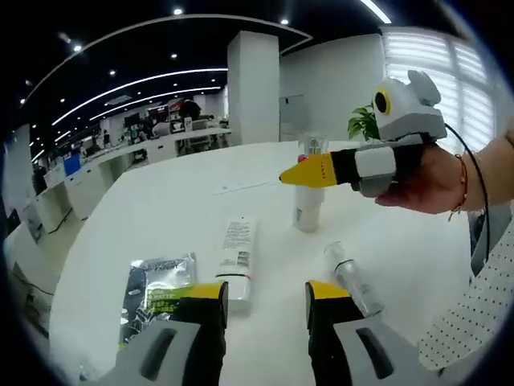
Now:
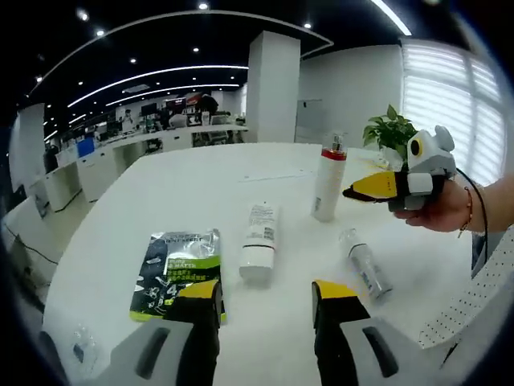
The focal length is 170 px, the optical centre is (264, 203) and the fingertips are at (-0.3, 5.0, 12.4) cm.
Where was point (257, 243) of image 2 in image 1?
[230, 272]
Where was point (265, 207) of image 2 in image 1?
[242, 224]
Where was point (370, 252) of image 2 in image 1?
[357, 270]
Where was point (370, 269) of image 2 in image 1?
[357, 292]
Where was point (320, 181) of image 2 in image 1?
[298, 189]
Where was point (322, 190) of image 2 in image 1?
[302, 200]
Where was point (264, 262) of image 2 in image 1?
[238, 294]
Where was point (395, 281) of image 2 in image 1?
[385, 297]
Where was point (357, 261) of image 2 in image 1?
[343, 281]
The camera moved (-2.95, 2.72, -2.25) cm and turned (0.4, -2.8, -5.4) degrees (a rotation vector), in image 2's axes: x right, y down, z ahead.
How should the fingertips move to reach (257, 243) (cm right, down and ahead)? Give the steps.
In image 1: (230, 272)
Lens distortion: too large to triangulate
Depth ≈ 21.2 cm
Right of the camera = (x - centre x) · depth / focal length = (257 - 264) · 21.2 / 170 = -0.9 cm
Down from the camera = (y - centre y) · depth / focal length = (243 - 203) · 21.2 / 170 = 5.0 cm
From the fingertips = (right, down, depth) - fingertips = (-0.9, 5.0, 21.2) - (-0.3, 5.0, 12.4) = (-0.6, 0.0, 8.8) cm
Between the fingers? no
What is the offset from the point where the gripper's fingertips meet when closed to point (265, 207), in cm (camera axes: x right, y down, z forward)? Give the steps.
In image 1: (242, 224)
Lens distortion: small
Corrected for the turn = (242, 224) rotated by (-0.4, 2.8, 5.4) degrees = (248, 223)
Shift in x = 248 - 265 = -17 px
Pixels from centre = 248 - 264 = -16 px
Depth = (focal length · move right - pixels from centre · move ahead) / shift = (170 · (-2.95) - (-16) · (-2.25)) / (-17) = (-501.5 - 36) / (-17) = -537.5 / (-17) = 31.6 cm
Right of the camera = (x - centre x) · depth / focal length = (265 - 264) · 31.6 / 170 = 0.2 cm
Down from the camera = (y - centre y) · depth / focal length = (207 - 203) · 31.6 / 170 = 0.7 cm
From the fingertips = (right, down, depth) - fingertips = (0.2, 0.7, 31.6) - (-0.3, 5.0, 12.4) = (0.5, -4.3, 19.2) cm
Between the fingers? no
